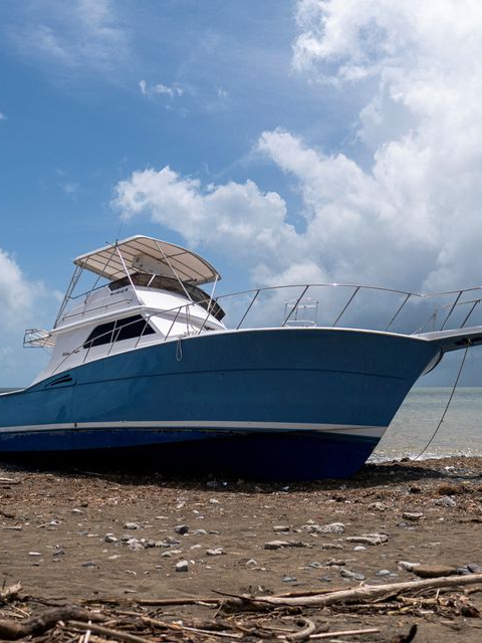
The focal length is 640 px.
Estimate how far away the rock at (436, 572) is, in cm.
464.8
